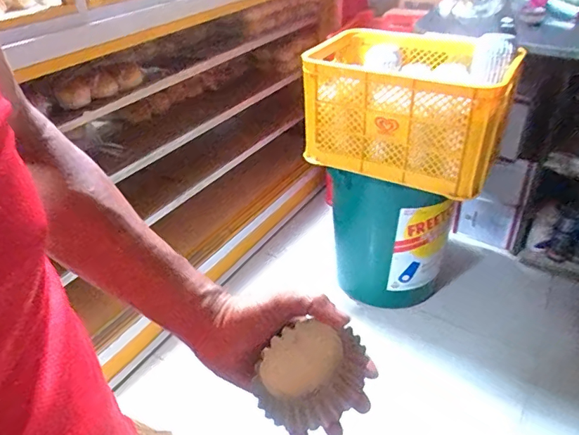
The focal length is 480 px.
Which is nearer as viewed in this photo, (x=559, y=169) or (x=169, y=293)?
(x=169, y=293)

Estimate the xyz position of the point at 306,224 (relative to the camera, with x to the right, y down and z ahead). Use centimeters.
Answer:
(6.0, 2.7, 173.8)

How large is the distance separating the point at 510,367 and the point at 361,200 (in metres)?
0.710

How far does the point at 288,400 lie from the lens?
16.51 inches

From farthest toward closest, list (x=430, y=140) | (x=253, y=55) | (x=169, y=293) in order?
(x=253, y=55), (x=430, y=140), (x=169, y=293)

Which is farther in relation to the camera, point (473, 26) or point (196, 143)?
point (196, 143)

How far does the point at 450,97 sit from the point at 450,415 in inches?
39.09

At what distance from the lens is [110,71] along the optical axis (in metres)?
1.220

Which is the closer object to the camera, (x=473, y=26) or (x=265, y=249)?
(x=473, y=26)

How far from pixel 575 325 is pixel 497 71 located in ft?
2.903

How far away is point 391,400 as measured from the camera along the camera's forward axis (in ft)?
5.239

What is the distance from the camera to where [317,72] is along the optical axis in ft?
3.932

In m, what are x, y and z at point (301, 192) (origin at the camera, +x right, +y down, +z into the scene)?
(0.042, -0.090, 1.733)

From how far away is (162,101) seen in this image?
5.603 ft

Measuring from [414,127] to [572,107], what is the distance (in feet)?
3.296

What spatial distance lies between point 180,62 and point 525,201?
128.5 centimetres

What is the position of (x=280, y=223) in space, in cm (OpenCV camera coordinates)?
(-3.3, 2.3, 182.3)

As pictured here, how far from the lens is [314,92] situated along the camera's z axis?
1228 mm

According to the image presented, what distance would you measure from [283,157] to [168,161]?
56.0cm

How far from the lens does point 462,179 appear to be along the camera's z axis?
45.73 inches

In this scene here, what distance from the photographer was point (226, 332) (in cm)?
40.2

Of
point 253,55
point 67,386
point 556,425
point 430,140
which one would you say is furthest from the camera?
point 253,55

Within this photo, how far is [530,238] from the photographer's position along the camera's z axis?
1.788 meters
